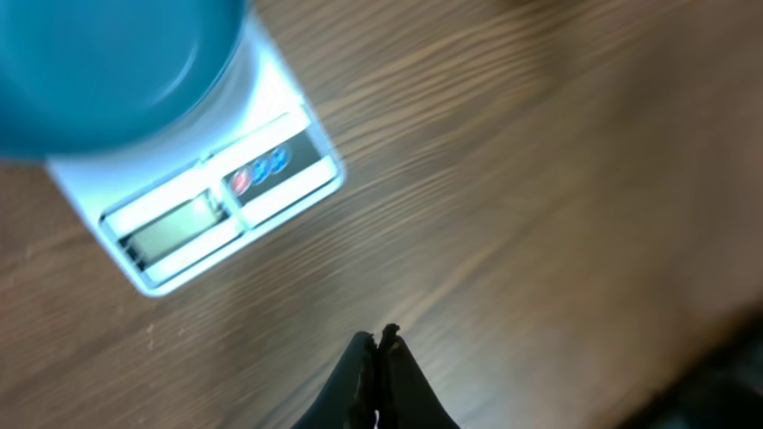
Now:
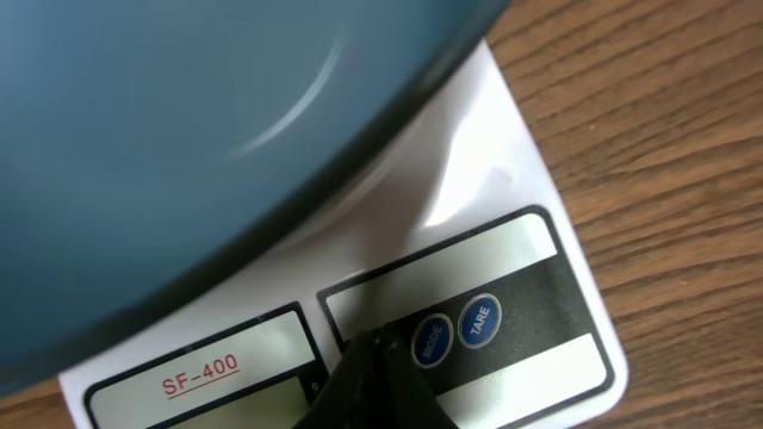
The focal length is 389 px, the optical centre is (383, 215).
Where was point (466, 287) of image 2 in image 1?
[271, 146]
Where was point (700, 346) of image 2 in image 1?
[379, 161]
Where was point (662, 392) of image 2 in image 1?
[366, 182]
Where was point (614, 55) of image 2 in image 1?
[332, 35]
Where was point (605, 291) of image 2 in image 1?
[338, 144]
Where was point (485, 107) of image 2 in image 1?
[268, 67]
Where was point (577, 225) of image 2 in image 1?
[324, 117]
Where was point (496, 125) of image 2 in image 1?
[273, 74]
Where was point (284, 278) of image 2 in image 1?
[189, 151]
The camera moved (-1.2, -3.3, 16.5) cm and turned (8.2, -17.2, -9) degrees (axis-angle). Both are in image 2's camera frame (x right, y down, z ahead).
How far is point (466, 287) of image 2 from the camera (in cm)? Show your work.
Match in image 1: (271, 146)
Lens distortion: small
With the camera's turn undone = (271, 146) rotated by (-8.2, 17.2, 9) degrees = (398, 197)
Shift in y = 197 - 287 = -90 px
Pixels from centre = 197 - 215 = -18 px
Depth = (focal length · move down - pixels from centre · move ahead) / shift = (389 · (-3.3) - (-18) · 16.5) / (-90) = (-1283.7 - (-297)) / (-90) = -986.7 / (-90) = 11.0 cm
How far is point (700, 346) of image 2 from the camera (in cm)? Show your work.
Match in image 1: (379, 161)
Lens distortion: small
With the camera's turn undone = (379, 161) rotated by (-8.2, 17.2, 9) degrees = (503, 226)
Shift in x = 503 - 700 = -197 px
Pixels from centre = 503 - 383 = 120 px
Depth = (focal length · move right - pixels from centre · move ahead) / shift = (389 · (-1.2) - 120 · 16.5) / (-197) = (-466.8 - 1980) / (-197) = -2446.8 / (-197) = 12.4 cm
